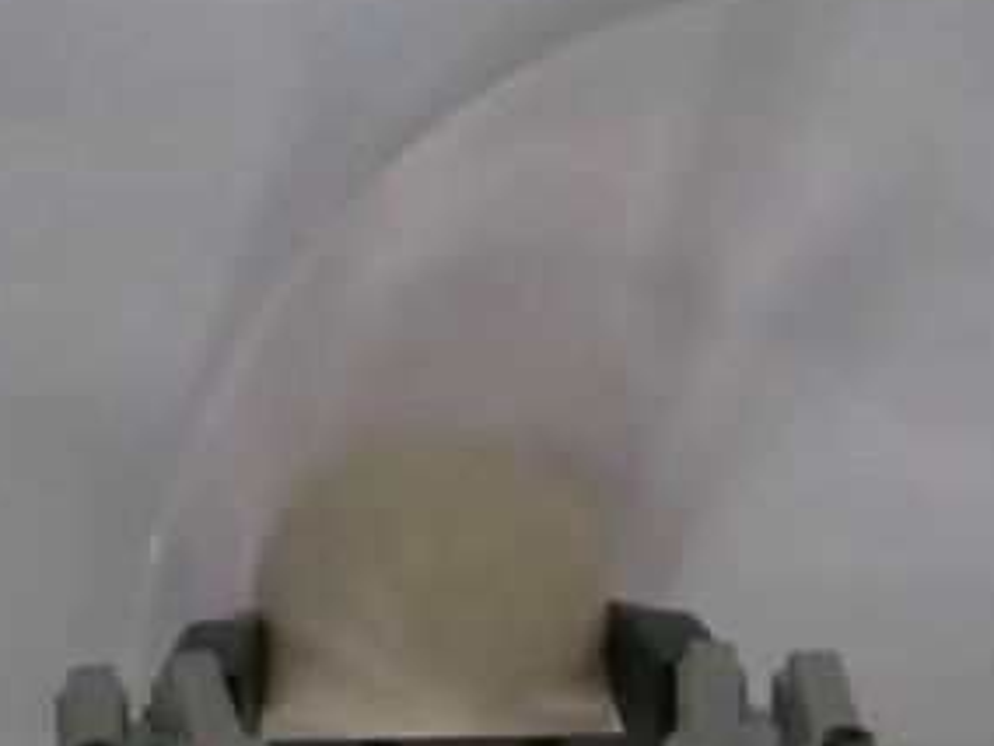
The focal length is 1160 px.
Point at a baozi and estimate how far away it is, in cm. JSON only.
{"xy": [435, 565], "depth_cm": 22.4}
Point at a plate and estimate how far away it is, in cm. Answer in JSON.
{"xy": [964, 387], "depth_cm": 24.2}
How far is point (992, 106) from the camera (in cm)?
23.1
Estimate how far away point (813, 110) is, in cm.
23.4
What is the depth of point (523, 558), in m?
0.227
